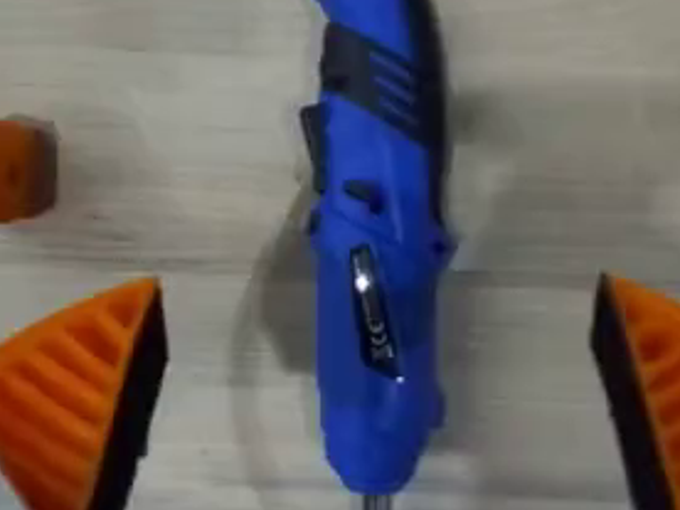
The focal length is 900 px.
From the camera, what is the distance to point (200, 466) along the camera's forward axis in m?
0.385

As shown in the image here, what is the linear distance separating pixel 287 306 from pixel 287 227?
33 millimetres

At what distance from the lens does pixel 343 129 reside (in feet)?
1.104

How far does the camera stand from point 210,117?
37.4cm

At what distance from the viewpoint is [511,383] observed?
1.229ft

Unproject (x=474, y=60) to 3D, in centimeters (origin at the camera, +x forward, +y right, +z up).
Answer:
(36.6, 5.5, 7.9)

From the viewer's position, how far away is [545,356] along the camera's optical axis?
37.3cm

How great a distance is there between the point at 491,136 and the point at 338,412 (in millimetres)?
128

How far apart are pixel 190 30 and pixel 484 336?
0.175m

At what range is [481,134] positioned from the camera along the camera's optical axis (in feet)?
1.207

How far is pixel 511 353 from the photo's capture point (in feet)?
1.226

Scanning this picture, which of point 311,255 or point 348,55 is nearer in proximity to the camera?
point 348,55

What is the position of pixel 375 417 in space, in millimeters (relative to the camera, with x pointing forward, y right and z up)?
(334, 13, -60)

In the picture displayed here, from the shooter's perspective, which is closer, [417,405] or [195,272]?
[417,405]

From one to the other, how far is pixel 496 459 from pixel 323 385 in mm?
88

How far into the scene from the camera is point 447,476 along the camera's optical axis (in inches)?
14.92

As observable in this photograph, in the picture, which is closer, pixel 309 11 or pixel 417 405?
pixel 417 405
